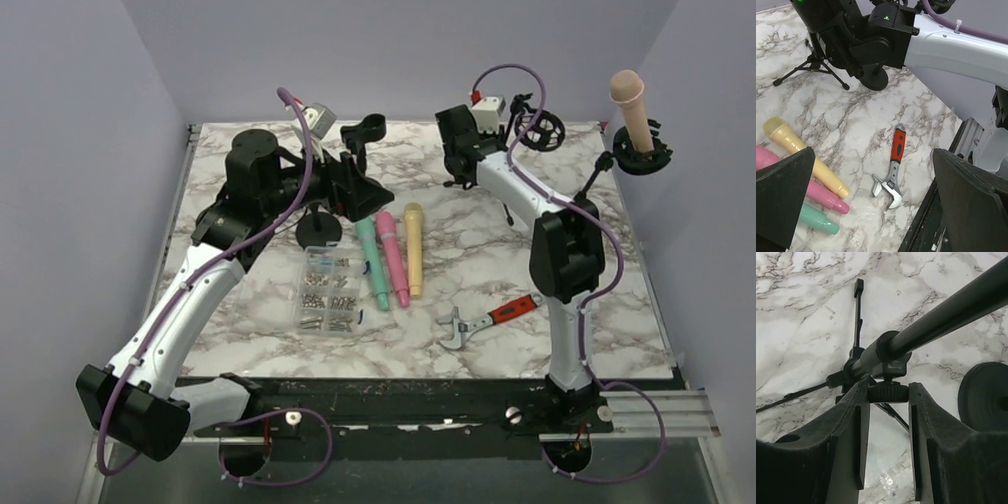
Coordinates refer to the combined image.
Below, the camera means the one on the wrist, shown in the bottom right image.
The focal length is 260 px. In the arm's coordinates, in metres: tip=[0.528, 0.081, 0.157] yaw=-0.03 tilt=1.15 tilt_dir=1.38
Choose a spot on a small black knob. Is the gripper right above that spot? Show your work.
Small black knob: pixel (889, 391)
Going straight down, the gripper lands at: (889, 389)
Gap right in the picture ≈ -0.004 m
Gap up in the picture ≈ -0.002 m
Picture right, in the arm's axes = (cos(yaw), sin(yaw)) = (cos(-0.03), sin(-0.03)) = (1.000, -0.030)
Picture up, in the arm's axes = (-sin(yaw), cos(yaw)) = (0.030, 1.000)
Move = gap right × picture right + gap up × picture up = -0.004 × (1.000, -0.030) + (-0.002) × (0.030, 1.000) = (-0.004, -0.002) m
Goal = tip + move = (0.528, 0.081) + (-0.004, -0.002) = (0.524, 0.079) m
Distance to move = √((-0.004)² + (-0.002)²) = 0.004 m
Lined up (within 0.02 m)? 0.004 < 0.02, so yes
